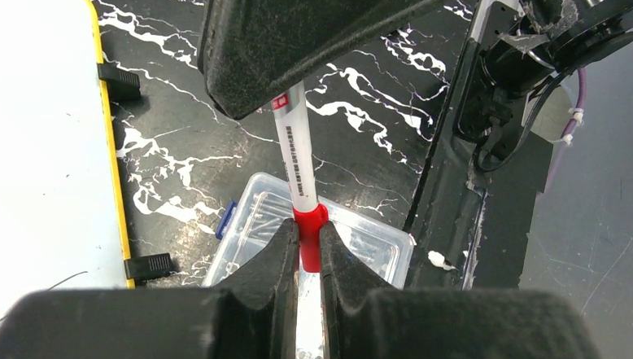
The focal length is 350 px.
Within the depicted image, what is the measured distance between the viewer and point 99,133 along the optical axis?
0.823 feet

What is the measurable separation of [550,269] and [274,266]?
0.348m

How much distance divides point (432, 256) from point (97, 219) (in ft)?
0.874

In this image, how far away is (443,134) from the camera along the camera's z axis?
1.171 ft

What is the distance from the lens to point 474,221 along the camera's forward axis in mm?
335

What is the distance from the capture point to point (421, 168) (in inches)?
13.33

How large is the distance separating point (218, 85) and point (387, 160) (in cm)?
26.3

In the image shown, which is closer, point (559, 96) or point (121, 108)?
point (121, 108)

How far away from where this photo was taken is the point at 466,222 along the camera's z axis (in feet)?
1.091

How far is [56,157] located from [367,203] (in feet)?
0.761

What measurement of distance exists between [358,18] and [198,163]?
23.2cm

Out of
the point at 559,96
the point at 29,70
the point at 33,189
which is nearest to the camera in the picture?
the point at 33,189

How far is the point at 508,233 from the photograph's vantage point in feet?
1.110

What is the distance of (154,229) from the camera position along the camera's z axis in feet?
0.877

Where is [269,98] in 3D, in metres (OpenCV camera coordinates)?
(-0.012, -0.021, 0.091)

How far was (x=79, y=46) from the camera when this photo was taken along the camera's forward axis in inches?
10.18

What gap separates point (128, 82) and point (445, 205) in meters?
0.295

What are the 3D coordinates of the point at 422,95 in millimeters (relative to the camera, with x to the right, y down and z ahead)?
(110, -87, 365)

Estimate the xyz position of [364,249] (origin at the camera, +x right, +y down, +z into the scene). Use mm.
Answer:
(36, 52, 259)

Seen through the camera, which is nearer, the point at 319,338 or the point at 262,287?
the point at 262,287

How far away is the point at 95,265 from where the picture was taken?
0.702 feet

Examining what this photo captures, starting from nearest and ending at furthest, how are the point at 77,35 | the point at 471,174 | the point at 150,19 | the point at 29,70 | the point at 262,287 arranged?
1. the point at 262,287
2. the point at 29,70
3. the point at 77,35
4. the point at 150,19
5. the point at 471,174

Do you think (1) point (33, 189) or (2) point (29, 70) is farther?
(2) point (29, 70)
